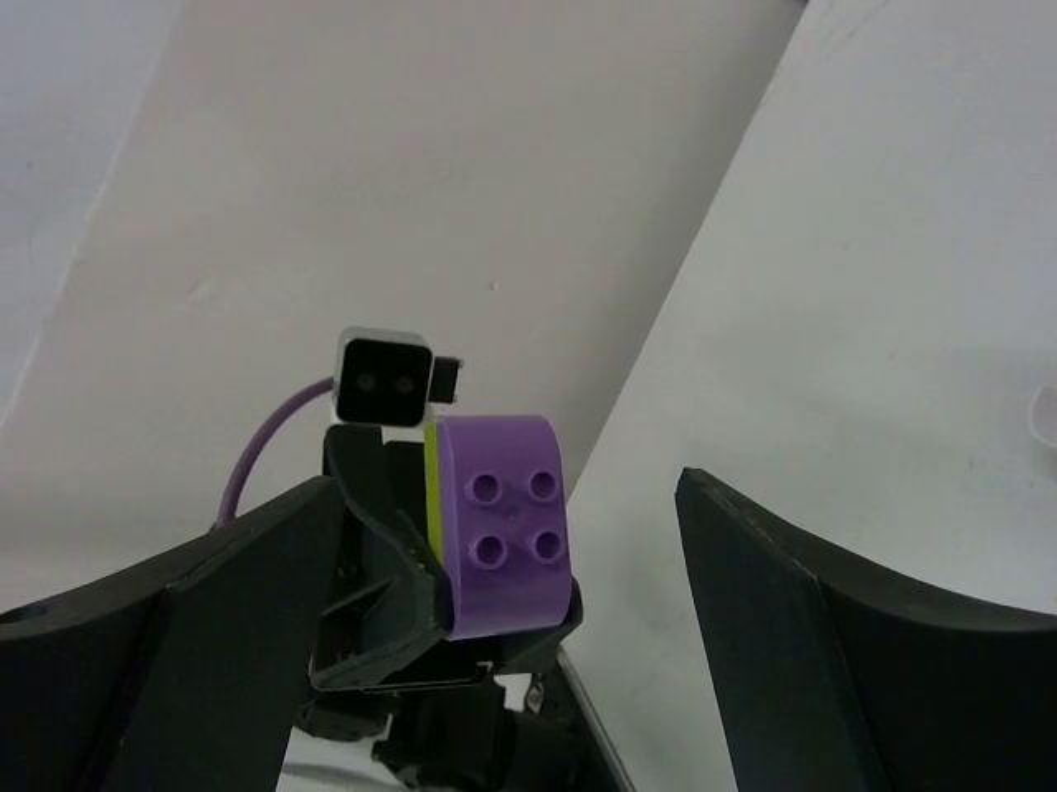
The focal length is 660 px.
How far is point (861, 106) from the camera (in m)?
0.511
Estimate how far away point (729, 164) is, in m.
0.759
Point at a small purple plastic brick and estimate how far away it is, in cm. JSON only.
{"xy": [507, 568], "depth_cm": 17.3}
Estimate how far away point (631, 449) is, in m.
0.634
